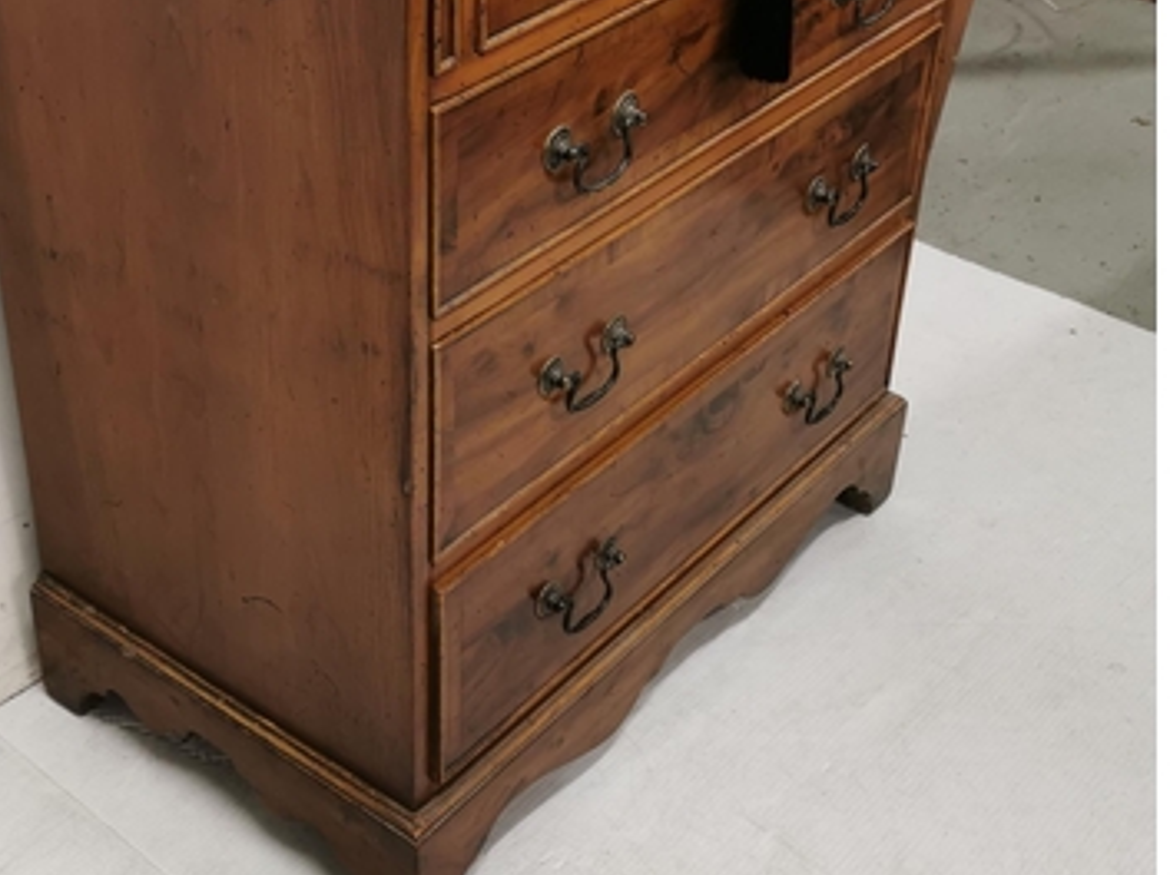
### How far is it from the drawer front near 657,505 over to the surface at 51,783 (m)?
0.50

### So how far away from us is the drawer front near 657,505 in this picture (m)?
1.95

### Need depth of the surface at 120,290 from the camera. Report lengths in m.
1.80

